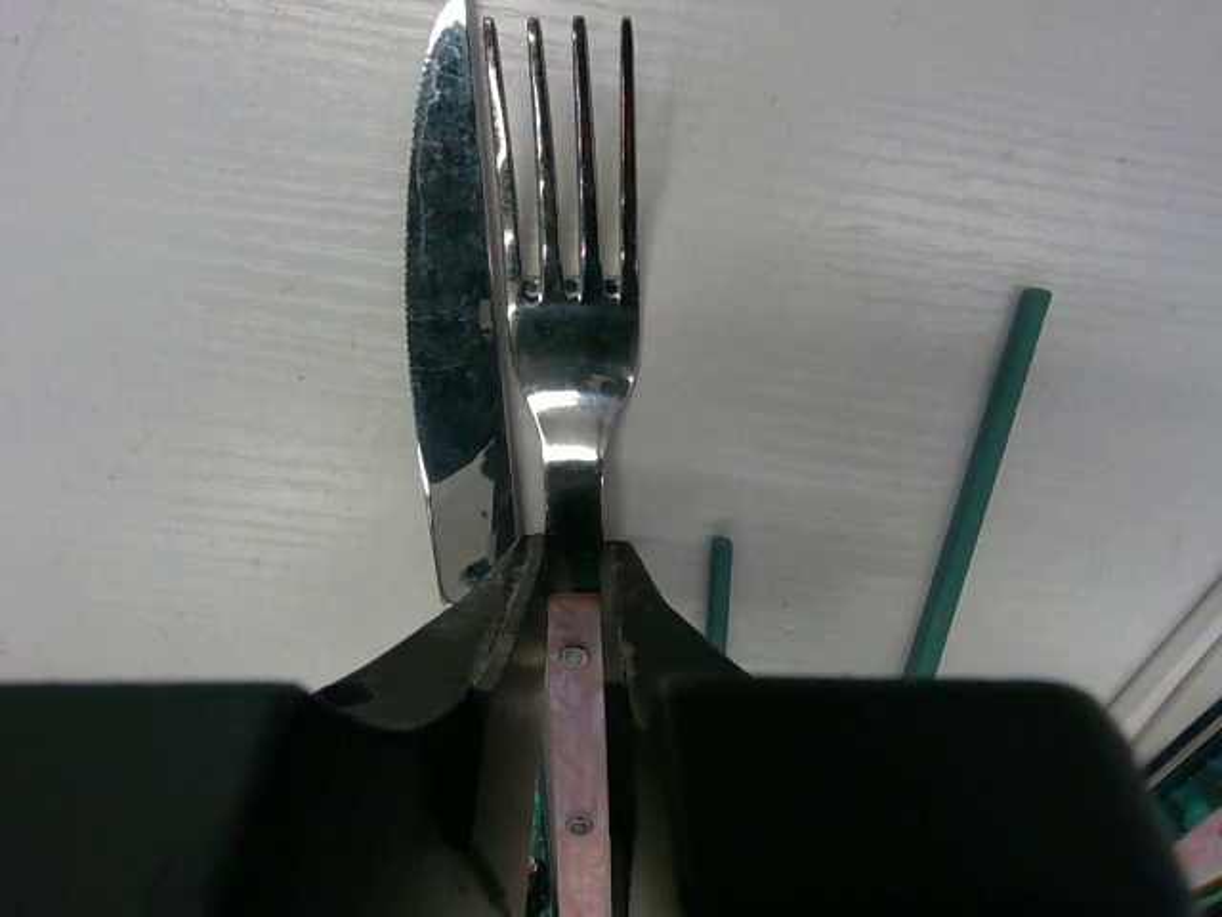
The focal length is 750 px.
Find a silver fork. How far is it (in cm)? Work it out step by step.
Position in the image: (575, 325)
Endpoints: (508, 306), (637, 303)
Size in the image = sqrt((637 - 508)^2 + (306 - 303)^2) = 129 px
Physical size: about 2.3 cm
Distance = focal length * physical size / size in the image = 750 * 2.3 / 129 = 13.4 cm
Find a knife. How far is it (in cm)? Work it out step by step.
Position in the image: (451, 323)
Endpoints: (406, 307), (492, 299)
Size in the image = sqrt((492 - 406)^2 + (307 - 299)^2) = 86 px
Physical size: about 1.6 cm
Distance = focal length * physical size / size in the image = 750 * 1.6 / 86 = 14.0 cm
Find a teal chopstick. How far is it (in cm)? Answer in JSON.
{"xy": [948, 581], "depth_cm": 15.1}
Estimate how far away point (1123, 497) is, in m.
0.144
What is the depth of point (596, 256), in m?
0.131
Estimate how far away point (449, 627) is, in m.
0.096
